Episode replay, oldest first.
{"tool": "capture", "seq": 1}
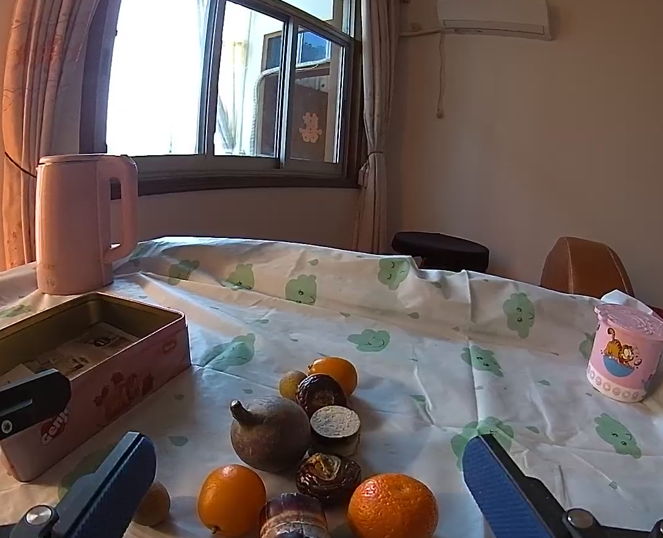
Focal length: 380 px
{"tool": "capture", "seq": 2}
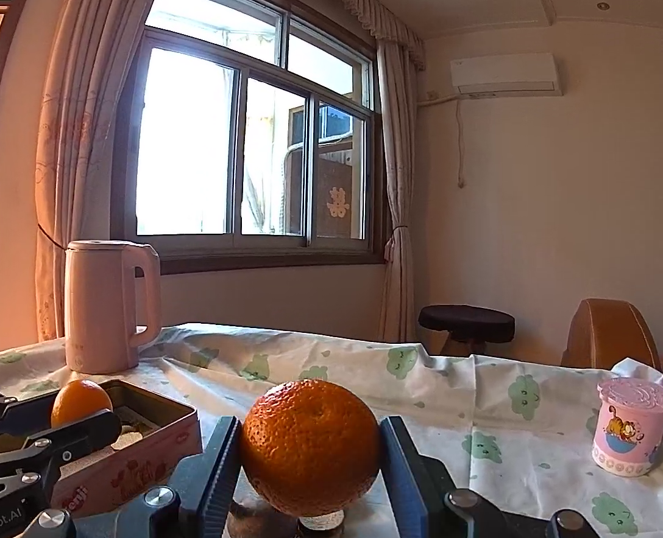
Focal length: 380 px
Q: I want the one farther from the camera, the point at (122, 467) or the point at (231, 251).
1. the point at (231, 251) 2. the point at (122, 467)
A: 1
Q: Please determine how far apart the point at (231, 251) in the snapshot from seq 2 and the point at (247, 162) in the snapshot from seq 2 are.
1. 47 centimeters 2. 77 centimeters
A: 1
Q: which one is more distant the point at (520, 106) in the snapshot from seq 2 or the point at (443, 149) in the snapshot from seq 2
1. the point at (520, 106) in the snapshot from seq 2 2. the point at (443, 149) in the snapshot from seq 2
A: 2
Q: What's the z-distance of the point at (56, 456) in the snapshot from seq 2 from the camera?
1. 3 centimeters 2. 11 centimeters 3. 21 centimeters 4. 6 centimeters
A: 2
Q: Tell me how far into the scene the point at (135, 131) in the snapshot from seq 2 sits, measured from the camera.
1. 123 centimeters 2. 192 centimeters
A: 1
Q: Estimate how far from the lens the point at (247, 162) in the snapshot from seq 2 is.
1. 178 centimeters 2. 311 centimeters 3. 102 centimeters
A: 1
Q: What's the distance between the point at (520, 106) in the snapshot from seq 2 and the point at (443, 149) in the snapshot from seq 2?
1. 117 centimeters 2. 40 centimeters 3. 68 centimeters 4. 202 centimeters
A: 3
